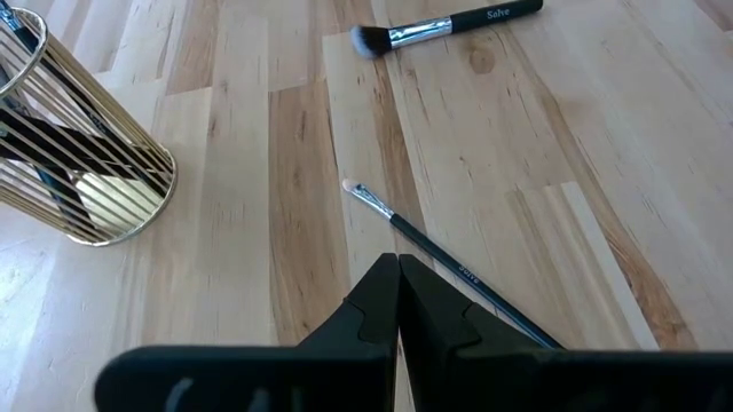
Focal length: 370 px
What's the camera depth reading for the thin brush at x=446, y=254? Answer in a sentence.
Judging by eye, the thin brush at x=446, y=254 is 19.0 centimeters from the camera.
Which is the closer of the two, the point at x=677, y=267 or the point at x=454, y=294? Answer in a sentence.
Checking the point at x=677, y=267 against the point at x=454, y=294, the one with less depth is the point at x=454, y=294.
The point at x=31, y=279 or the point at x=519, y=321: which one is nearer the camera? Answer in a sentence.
Out of the point at x=31, y=279 and the point at x=519, y=321, closest to the camera is the point at x=519, y=321.
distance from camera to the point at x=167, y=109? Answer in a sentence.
The estimated depth of the point at x=167, y=109 from the camera is 27.3 centimeters.
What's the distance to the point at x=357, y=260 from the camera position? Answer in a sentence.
The picture puts the point at x=357, y=260 at a depth of 19.6 centimeters.
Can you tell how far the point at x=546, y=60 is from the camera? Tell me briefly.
The point at x=546, y=60 is at a depth of 24.8 centimeters.
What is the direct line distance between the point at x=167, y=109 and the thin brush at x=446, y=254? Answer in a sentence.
The point at x=167, y=109 and the thin brush at x=446, y=254 sit about 22.7 centimeters from each other.
